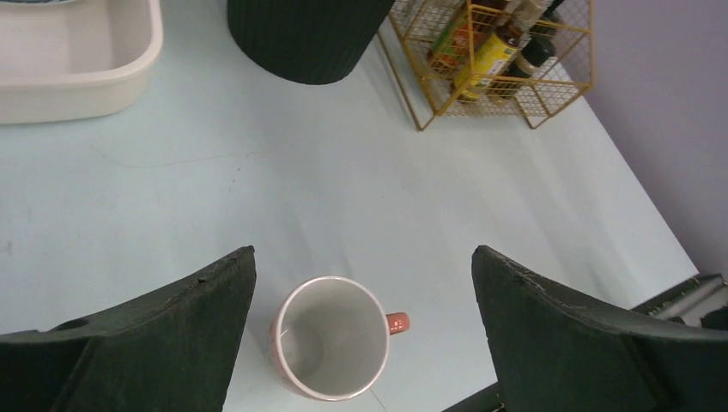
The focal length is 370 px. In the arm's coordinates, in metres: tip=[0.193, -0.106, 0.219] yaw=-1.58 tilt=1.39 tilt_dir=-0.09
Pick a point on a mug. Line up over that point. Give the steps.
Mug: pixel (332, 328)
Going straight down, the gripper lands at: (270, 338)
Offset right in the picture ≈ 0.045 m
Offset up in the picture ≈ 0.005 m
Picture right, in the arm's axes = (cos(yaw), sin(yaw)) = (cos(-1.58), sin(-1.58)) = (-0.009, -1.000)
Picture up, in the arm's axes = (-sin(yaw), cos(yaw)) = (1.000, -0.009)
Move = offset right × picture right + offset up × picture up = 0.045 × (-0.009, -1.000) + 0.005 × (1.000, -0.009) = (0.005, -0.045) m
New position = tip + move = (0.193, -0.106) + (0.005, -0.045) = (0.198, -0.151) m
Length of the move = √(0.005² + (-0.045)²) = 0.045 m
Already lined up (within 0.02 m)? 0.045 ≥ 0.02, so no
